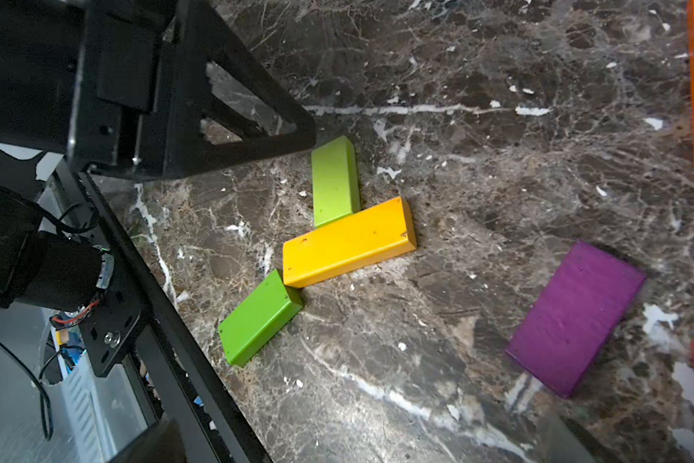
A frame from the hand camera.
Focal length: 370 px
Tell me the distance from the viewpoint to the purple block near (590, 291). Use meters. 0.159 meters
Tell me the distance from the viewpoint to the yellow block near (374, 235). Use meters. 0.223 meters
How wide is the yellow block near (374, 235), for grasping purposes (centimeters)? 3.2 centimeters
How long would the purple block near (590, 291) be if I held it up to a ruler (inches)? 2.3 inches
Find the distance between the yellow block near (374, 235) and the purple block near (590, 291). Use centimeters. 11.2 centimeters
